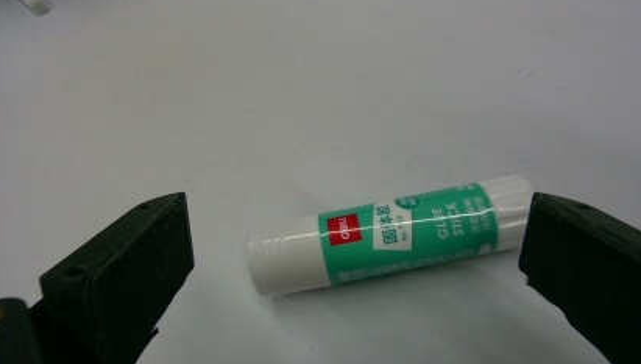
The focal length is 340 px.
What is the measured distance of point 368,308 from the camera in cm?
12.3

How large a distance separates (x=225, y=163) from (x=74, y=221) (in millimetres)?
80

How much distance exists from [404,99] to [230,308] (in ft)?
0.419

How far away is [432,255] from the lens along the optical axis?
113mm

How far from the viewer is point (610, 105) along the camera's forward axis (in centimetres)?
15.0

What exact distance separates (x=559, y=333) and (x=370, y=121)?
11.3 cm

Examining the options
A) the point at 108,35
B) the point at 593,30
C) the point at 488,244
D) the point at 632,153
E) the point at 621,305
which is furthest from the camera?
the point at 108,35

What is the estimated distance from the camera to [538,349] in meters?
0.107

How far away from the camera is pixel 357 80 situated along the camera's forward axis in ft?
0.615

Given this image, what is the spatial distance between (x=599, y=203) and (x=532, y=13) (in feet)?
0.409

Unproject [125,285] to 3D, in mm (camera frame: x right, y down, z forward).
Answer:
(-36, 19, 64)

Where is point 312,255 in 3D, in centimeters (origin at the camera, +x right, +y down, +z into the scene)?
(-0.3, 2.4, 11.3)

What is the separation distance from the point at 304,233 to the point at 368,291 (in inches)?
1.35

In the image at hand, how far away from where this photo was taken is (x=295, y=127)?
176 mm

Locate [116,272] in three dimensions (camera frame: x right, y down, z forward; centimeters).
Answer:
(-3.7, 1.6, 6.1)

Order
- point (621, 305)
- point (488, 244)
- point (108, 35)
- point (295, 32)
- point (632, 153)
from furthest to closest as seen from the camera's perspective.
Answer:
point (108, 35)
point (295, 32)
point (632, 153)
point (488, 244)
point (621, 305)

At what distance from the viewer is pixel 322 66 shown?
199mm

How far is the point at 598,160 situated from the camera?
13.7 cm

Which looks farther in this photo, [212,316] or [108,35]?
[108,35]

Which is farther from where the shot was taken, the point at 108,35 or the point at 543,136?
the point at 108,35

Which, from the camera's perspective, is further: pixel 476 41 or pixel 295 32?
pixel 295 32

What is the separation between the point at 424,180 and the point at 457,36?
0.329 feet

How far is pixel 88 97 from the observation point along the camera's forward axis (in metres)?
0.224
